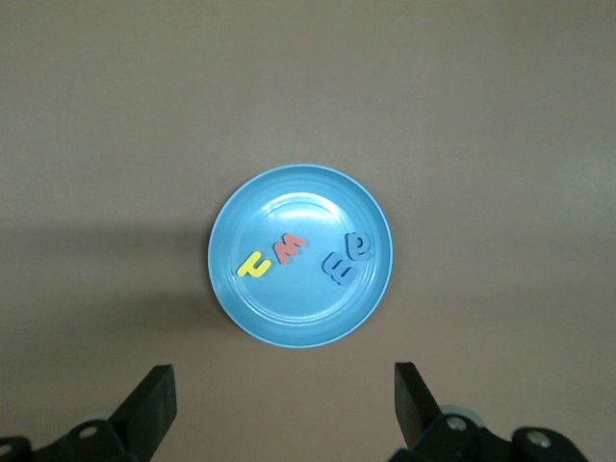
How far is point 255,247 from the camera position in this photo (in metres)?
0.405

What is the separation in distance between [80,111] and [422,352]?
1.518 ft

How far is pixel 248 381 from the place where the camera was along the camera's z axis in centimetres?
42.1

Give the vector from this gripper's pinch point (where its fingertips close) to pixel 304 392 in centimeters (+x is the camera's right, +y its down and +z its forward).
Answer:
(0.5, 12.6, 26.9)

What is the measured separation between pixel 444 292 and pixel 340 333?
140 millimetres

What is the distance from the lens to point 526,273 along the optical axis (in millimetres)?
464

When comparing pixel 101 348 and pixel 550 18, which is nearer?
pixel 101 348

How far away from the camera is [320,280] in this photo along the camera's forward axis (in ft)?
1.376

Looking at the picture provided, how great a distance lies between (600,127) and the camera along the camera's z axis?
46.3cm

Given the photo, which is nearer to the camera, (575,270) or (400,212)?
(400,212)

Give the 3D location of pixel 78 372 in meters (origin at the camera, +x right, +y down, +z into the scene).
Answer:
(-0.246, 0.149, 0.392)

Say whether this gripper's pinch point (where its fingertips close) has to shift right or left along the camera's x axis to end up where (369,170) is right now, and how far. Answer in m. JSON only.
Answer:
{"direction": "right", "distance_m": 0.078}

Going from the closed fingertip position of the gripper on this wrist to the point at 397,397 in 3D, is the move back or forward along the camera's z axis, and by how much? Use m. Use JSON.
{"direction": "back", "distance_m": 0.021}

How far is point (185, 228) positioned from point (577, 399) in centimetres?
54.7

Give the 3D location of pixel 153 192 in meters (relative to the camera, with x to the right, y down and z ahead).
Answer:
(-0.164, -0.042, 0.390)

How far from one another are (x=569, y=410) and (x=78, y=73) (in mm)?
711

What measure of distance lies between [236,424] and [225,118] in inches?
13.48

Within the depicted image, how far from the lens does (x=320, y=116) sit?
1.347ft

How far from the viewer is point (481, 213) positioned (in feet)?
1.470

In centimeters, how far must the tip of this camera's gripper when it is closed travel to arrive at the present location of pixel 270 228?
25.3

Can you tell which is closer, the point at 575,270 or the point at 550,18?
the point at 550,18

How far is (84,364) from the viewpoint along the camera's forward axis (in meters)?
0.393

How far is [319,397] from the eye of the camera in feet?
1.430

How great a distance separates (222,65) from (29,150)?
0.212 meters

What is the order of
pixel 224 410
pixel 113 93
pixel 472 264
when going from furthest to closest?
pixel 472 264 → pixel 224 410 → pixel 113 93

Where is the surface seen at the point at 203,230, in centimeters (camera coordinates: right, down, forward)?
(-11.4, -0.2, 40.1)

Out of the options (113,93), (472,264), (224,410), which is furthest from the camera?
(472,264)
